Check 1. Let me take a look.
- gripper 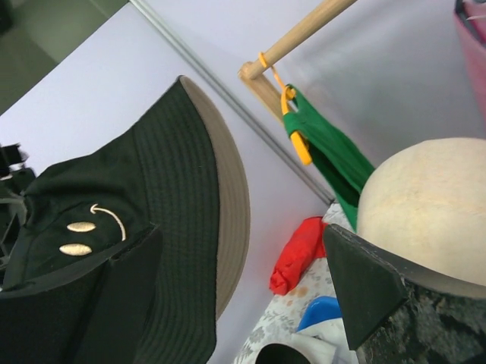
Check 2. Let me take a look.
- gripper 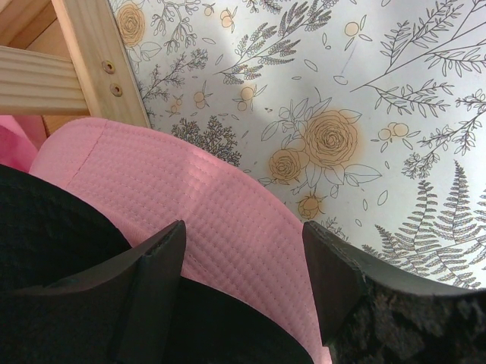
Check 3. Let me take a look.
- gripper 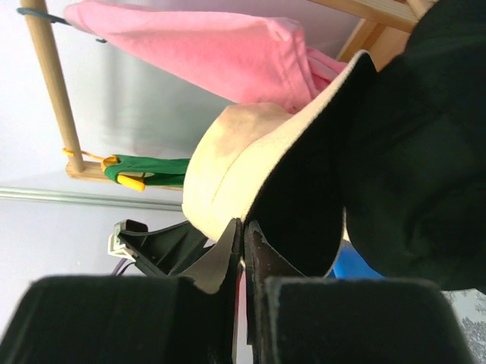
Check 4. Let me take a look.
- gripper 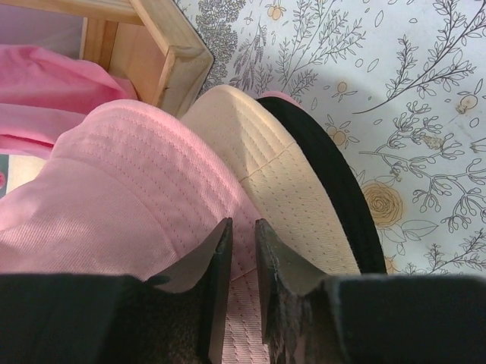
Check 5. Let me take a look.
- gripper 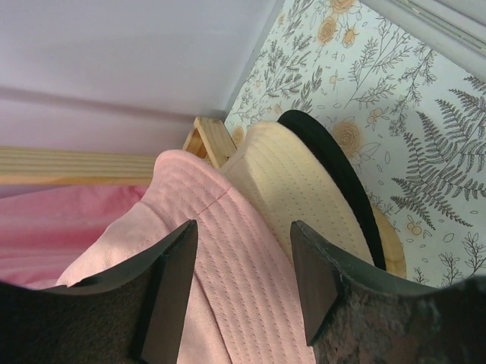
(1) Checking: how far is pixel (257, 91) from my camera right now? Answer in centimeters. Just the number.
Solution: 47.7
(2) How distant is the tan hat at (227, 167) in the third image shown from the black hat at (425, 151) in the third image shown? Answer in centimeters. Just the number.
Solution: 11.9
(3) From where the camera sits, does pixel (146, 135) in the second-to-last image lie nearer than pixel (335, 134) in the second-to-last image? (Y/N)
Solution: Y
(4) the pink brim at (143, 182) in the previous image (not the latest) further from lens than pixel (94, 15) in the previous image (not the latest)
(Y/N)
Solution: N
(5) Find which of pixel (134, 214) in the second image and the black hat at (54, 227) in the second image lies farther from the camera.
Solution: pixel (134, 214) in the second image
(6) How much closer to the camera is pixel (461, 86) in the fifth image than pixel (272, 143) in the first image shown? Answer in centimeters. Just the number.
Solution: 80.3
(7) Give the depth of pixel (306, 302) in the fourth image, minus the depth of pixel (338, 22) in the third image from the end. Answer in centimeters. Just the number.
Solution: -52.1
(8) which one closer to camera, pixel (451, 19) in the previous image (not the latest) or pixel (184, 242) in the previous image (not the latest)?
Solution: pixel (184, 242) in the previous image (not the latest)
